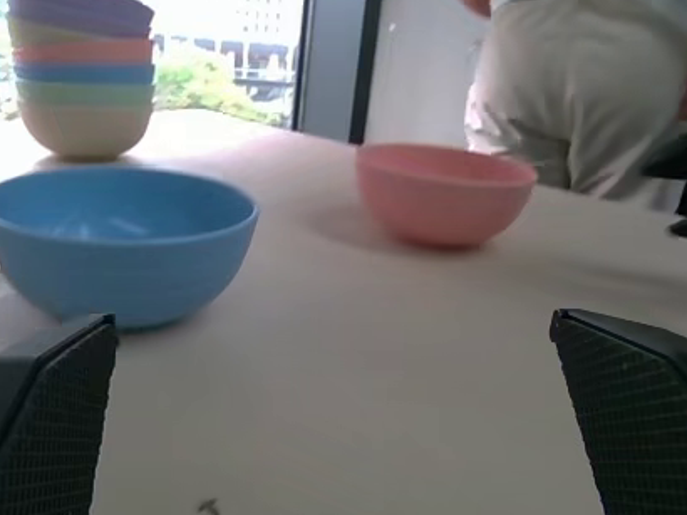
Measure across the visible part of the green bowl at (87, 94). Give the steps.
Physical size ≈ 11.9 cm
Opposite edges: (18, 92), (152, 97)
Apparent size = √((152 - 18)² + (97 - 92)²) = 134 px
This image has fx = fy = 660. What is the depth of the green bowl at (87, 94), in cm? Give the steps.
Distance = focal length × physical size / apparent size = 660 × 11.9 / 134 = 58.6 cm
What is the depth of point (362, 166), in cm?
45.2
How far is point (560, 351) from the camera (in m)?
0.101
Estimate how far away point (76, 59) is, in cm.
56.8
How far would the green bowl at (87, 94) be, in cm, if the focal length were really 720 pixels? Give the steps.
Distance = focal length × physical size / apparent size = 720 × 11.9 / 134 = 63.9 cm
